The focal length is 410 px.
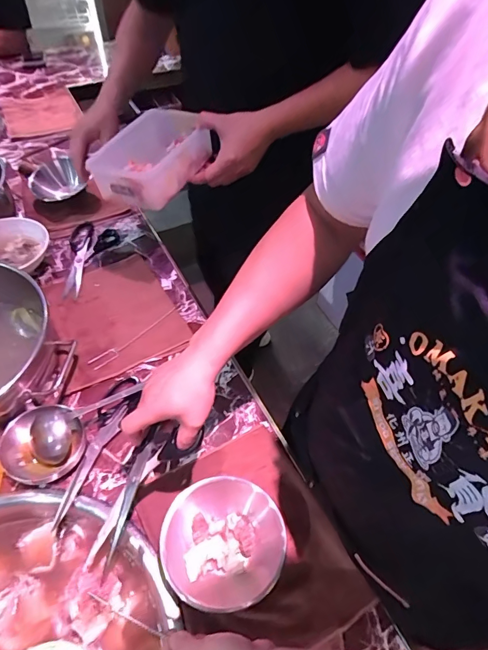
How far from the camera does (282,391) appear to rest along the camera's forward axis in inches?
63.71

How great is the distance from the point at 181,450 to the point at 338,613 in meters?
0.277

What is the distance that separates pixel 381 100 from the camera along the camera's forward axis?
0.320m

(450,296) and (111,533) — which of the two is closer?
(450,296)

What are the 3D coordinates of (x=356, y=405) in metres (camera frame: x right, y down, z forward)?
(0.097, 0.070, 0.348)

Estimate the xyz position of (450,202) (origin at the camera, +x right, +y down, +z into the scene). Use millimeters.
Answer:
(122, -72, 244)

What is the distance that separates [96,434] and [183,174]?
1.452ft

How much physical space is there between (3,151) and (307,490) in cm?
124.9

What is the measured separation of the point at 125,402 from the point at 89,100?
150.9cm

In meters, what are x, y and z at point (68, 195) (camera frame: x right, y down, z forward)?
(-0.434, -0.320, 1.015)

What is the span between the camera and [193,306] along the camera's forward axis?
807mm

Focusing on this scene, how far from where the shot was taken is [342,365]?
37.8 cm

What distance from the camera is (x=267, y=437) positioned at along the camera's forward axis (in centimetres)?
62.7

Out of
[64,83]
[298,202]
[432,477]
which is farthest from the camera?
[64,83]

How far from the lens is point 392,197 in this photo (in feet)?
0.961

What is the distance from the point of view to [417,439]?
289 millimetres

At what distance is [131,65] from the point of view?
0.991 meters

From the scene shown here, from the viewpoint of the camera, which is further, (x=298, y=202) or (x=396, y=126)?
(x=298, y=202)

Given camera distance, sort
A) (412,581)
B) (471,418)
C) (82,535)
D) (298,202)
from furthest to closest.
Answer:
1. (82,535)
2. (298,202)
3. (412,581)
4. (471,418)

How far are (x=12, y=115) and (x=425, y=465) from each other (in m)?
1.542

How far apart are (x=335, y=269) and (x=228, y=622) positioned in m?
0.442

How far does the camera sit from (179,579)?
48.4 cm

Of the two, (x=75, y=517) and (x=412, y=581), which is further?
(x=75, y=517)
